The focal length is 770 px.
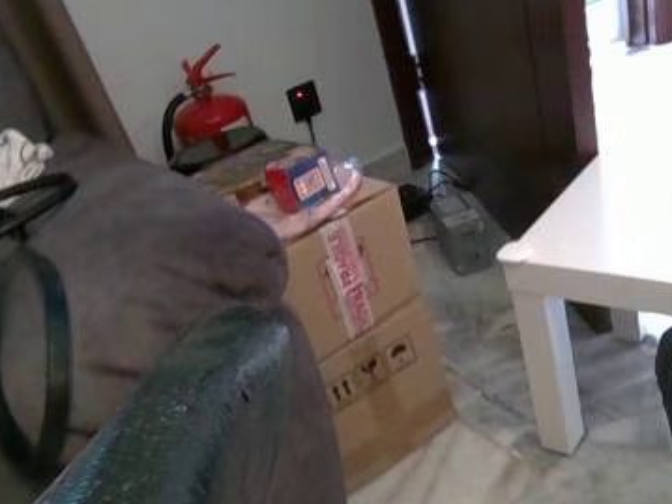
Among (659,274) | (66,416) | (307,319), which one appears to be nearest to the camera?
(66,416)

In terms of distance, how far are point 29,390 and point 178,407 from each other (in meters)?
0.645

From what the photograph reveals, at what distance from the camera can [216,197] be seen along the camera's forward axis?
76.7 centimetres

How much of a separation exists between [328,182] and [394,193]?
0.091 meters

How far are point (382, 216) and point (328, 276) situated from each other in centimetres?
11.3

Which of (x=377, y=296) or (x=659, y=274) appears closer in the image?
(x=659, y=274)

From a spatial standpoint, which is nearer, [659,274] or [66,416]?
[66,416]

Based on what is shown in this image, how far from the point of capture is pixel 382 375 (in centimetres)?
108.6

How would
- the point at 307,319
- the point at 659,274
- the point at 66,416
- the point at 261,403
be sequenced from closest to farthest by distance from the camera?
the point at 261,403
the point at 66,416
the point at 659,274
the point at 307,319

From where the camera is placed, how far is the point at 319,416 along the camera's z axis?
0.800 metres

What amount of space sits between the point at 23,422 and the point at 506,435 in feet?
2.344

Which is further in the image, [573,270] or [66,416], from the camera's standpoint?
[573,270]

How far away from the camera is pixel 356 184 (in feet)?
3.410

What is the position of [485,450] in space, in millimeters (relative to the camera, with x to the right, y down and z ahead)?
(228, 302, 1117)

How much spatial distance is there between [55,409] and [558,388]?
2.113ft

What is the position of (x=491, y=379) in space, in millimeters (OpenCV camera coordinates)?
(264, 215, 1252)

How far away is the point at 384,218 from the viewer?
103.4cm

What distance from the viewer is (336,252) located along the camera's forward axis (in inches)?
39.34

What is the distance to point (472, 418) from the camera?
1.182 meters

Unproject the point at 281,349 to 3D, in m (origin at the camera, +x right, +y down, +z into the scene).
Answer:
(-0.007, 0.012, 0.098)

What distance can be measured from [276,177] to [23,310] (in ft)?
1.299

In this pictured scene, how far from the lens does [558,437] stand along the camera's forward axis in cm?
105.1

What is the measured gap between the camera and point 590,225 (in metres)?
0.930
